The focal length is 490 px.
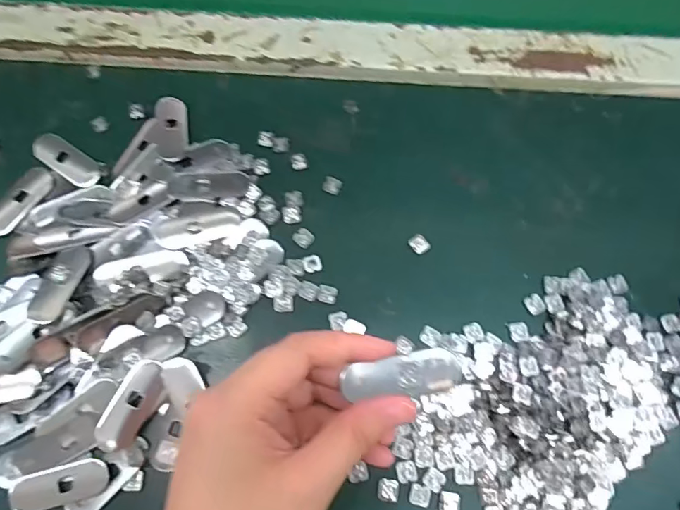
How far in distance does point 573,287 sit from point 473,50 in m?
0.177

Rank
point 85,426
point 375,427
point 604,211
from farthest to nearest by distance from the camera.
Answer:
point 604,211, point 85,426, point 375,427

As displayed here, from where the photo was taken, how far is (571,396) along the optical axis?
27.3 centimetres

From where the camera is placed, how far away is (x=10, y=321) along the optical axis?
0.902 ft

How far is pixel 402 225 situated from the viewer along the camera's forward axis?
31.0 cm

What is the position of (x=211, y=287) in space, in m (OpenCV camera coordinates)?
(-0.077, 0.019, 0.292)

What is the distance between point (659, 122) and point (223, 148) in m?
0.292

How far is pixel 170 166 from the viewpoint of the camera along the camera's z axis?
311 mm

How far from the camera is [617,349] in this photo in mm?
286

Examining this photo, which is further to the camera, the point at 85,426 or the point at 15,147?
the point at 15,147

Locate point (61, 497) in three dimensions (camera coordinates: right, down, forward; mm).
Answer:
(-147, 128, 258)

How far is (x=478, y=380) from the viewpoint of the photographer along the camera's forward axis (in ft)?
0.915

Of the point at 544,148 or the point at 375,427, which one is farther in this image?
the point at 544,148

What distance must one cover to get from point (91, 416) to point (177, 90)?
21.5cm

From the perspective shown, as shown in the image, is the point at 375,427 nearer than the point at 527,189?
Yes

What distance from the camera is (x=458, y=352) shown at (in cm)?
28.5

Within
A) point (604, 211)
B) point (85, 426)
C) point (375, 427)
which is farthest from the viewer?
point (604, 211)

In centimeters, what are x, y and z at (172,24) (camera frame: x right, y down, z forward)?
(-11.9, -16.4, 35.0)

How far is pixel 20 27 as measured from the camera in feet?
1.126

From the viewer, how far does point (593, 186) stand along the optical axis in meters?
0.321

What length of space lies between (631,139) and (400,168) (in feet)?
0.515

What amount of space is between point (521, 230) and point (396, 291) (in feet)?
0.291

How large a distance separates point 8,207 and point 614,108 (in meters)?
0.401
